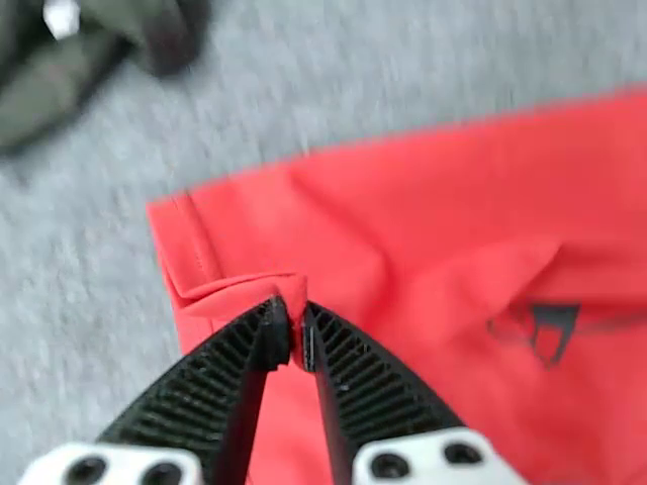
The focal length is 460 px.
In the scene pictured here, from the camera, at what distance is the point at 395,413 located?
8.5 centimetres

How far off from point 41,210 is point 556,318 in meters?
0.241

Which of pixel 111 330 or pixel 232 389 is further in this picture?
pixel 111 330

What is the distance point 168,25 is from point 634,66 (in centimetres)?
21.1

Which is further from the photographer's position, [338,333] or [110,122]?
[110,122]

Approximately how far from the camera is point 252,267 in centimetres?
20.0

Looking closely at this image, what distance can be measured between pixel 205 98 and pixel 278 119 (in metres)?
0.036

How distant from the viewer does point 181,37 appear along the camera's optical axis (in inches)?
8.43

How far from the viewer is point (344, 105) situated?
0.215 m

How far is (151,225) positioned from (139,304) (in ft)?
0.140

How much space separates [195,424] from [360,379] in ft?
0.111

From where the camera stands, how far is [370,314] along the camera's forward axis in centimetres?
18.8

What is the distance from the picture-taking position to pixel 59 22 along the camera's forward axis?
212mm

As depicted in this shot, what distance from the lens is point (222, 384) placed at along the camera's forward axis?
9.5 centimetres

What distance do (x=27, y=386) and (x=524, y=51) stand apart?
28.8 cm

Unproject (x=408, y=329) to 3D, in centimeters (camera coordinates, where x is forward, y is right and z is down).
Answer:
(18.9, 4.0, 3.8)

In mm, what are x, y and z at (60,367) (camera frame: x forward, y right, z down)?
(232, -126, 66)

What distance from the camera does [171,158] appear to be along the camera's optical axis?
22.1cm

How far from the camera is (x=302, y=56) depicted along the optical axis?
0.699 ft

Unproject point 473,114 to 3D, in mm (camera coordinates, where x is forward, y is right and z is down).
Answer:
(214, 76, -56)
